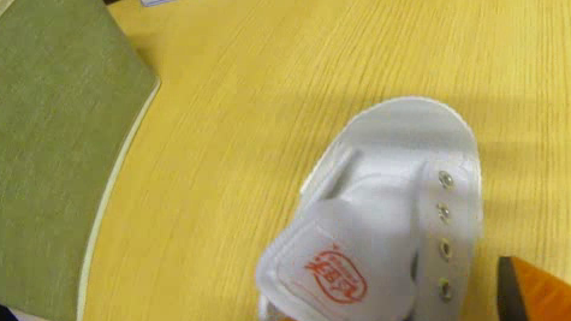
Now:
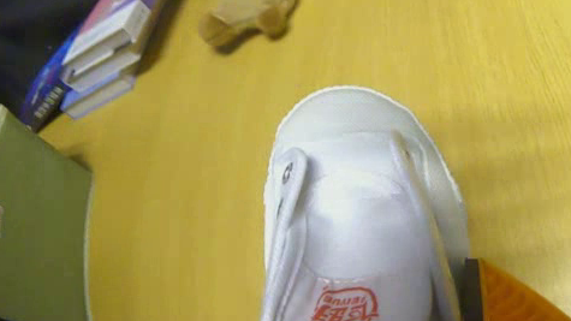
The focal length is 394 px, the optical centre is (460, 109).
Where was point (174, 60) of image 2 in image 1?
out of view
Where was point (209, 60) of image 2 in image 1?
out of view
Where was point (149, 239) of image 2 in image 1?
[233, 191]
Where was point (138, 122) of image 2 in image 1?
[249, 24]
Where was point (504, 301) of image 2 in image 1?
on the gripper
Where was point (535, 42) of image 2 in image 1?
out of view
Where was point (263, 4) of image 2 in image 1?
out of view
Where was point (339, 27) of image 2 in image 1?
out of view
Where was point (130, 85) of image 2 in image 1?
out of view
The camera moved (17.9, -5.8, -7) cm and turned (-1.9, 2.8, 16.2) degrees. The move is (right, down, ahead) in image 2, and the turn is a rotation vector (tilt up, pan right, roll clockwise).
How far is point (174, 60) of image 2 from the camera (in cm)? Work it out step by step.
Same point in image 1: out of view, so can't triangulate
Estimated depth ≈ 43.1 cm
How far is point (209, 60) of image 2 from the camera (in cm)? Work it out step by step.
Same point in image 1: out of view, so can't triangulate
Estimated depth ≈ 41.4 cm
